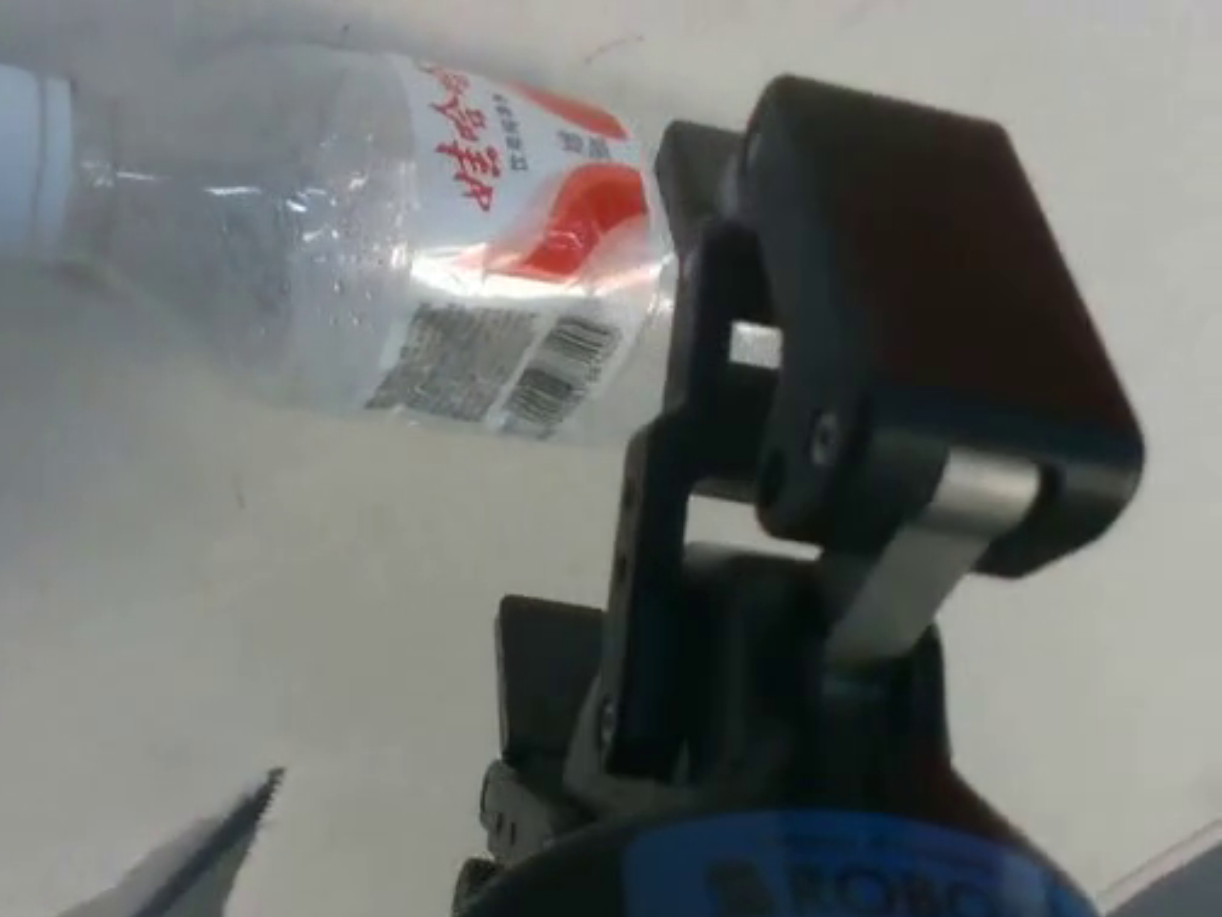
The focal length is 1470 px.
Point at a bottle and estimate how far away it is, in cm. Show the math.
Position in the image: (427, 241)
Edge pixels: (284, 404), (330, 50)
Size in pixels = sqrt((330 - 284)^2 + (404 - 50)^2) = 357 px
True size: about 6.3 cm
Depth = focal length * true size / size in pixels = 1470 * 6.3 / 357 = 25.9 cm
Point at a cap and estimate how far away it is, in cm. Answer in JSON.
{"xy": [6, 161], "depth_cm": 24.0}
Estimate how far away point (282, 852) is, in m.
0.45
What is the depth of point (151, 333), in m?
0.32
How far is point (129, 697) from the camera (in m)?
0.39
